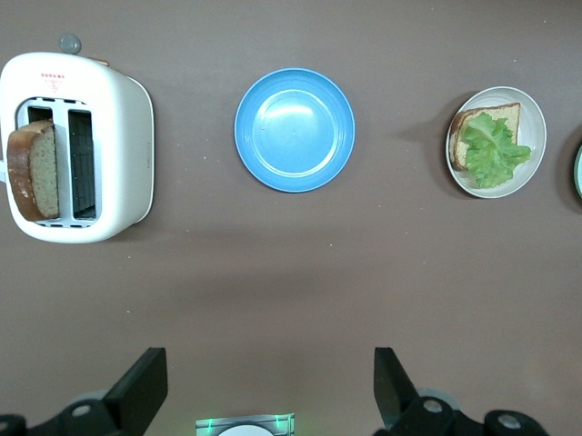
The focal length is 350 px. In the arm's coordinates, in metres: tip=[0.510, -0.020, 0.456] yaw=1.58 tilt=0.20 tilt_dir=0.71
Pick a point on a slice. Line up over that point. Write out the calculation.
Slice: at (31, 153)
Spot straight below the gripper: (254, 196)
Gap right in the image ~ -0.227 m
Gap up in the image ~ 0.089 m
Image right, in the arm's axes = (cos(yaw), sin(yaw)) = (cos(1.58), sin(1.58)) = (-0.009, 1.000)
Image up, in the arm's axes = (-sin(yaw), cos(yaw)) = (-1.000, -0.009)
Move = gap right * image right + gap up * image up = -0.227 * (-0.009, 1.000) + 0.089 * (-1.000, -0.009) = (-0.087, -0.228) m
Goal = tip + move = (0.510, -0.020) + (-0.087, -0.228) = (0.423, -0.248) m
Length of the move = sqrt((-0.087)**2 + (-0.228)**2) = 0.244 m
Already lined up (within 0.02 m)? 0.244 >= 0.02, so no
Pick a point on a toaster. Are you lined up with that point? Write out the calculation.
Toaster: at (100, 109)
Spot straight below the gripper: (254, 196)
Gap right in the image ~ -0.175 m
Gap up in the image ~ 0.136 m
Image right, in the arm's axes = (cos(yaw), sin(yaw)) = (cos(1.58), sin(1.58)) = (-0.009, 1.000)
Image up, in the arm's axes = (-sin(yaw), cos(yaw)) = (-1.000, -0.009)
Move = gap right * image right + gap up * image up = -0.175 * (-0.009, 1.000) + 0.136 * (-1.000, -0.009) = (-0.134, -0.176) m
Goal = tip + move = (0.510, -0.020) + (-0.134, -0.176) = (0.376, -0.196) m
Length of the move = sqrt((-0.134)**2 + (-0.176)**2) = 0.221 m
Lined up (within 0.02 m)? 0.221 >= 0.02, so no
